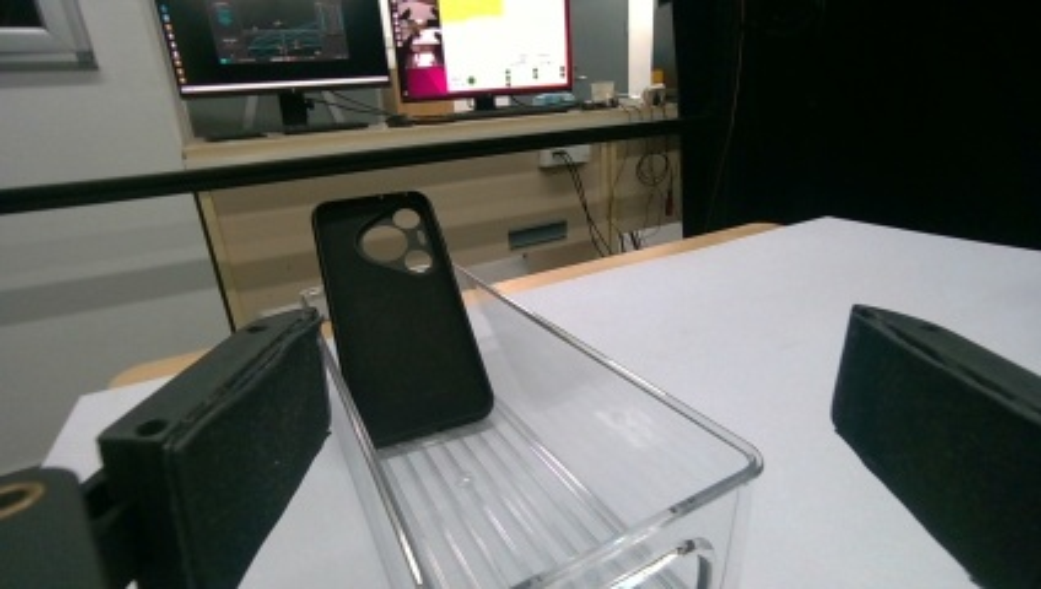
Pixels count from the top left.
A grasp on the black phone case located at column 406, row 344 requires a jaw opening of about 75 millimeters.
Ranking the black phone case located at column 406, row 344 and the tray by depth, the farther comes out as the black phone case.
